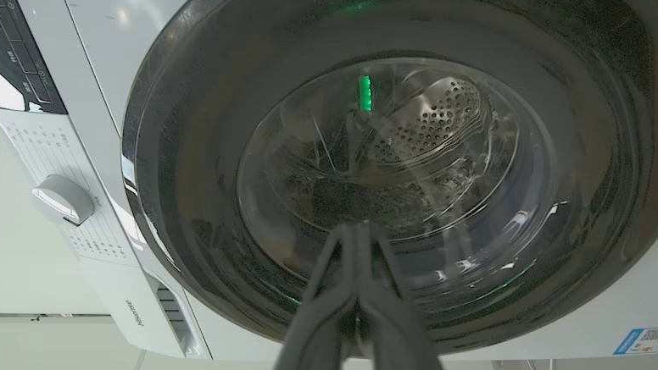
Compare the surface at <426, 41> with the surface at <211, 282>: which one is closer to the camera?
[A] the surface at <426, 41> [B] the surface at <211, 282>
[A] the surface at <426, 41>
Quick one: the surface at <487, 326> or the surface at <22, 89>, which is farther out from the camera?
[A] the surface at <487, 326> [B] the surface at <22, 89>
[A] the surface at <487, 326>
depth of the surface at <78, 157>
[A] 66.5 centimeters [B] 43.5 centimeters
[B] 43.5 centimeters
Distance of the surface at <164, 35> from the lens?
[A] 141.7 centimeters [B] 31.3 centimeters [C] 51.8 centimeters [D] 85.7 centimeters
[B] 31.3 centimeters
